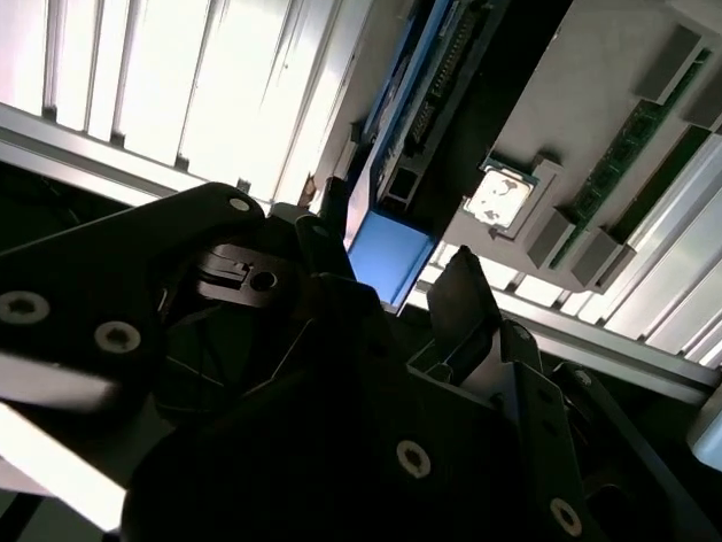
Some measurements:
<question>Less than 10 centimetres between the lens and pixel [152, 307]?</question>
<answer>yes</answer>
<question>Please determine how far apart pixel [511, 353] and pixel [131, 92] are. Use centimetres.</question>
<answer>25.9 centimetres</answer>
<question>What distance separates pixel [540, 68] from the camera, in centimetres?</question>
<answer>24.8 centimetres</answer>
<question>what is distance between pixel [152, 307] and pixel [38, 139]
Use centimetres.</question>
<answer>27.5 centimetres</answer>
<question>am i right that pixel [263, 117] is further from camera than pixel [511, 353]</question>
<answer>yes</answer>
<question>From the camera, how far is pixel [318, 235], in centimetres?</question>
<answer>11.7 centimetres</answer>
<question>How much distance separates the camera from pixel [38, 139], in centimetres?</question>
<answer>27.4 centimetres</answer>
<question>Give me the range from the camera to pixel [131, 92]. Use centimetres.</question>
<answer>26.1 centimetres</answer>
